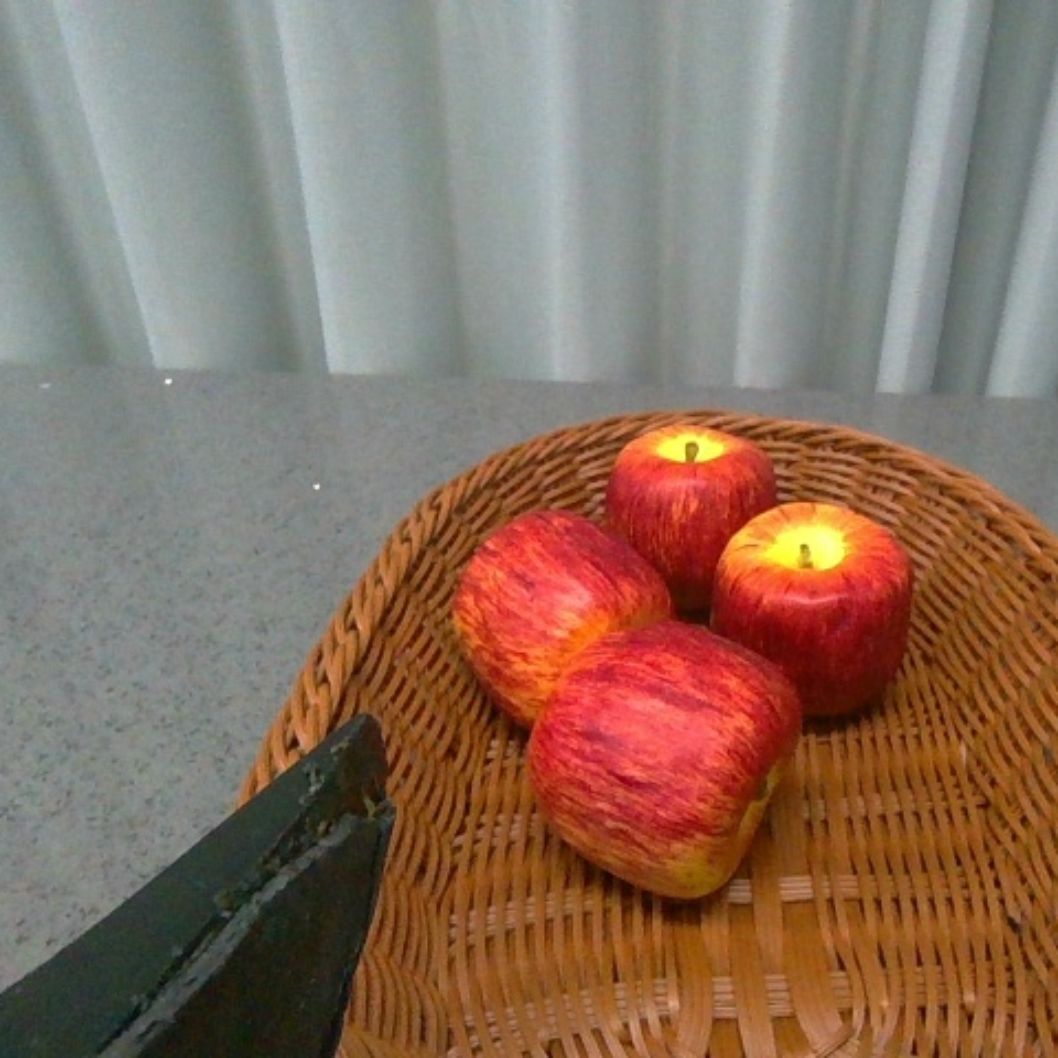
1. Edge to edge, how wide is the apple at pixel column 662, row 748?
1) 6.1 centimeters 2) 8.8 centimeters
1
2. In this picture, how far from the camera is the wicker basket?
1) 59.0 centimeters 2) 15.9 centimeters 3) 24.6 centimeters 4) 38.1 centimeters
3
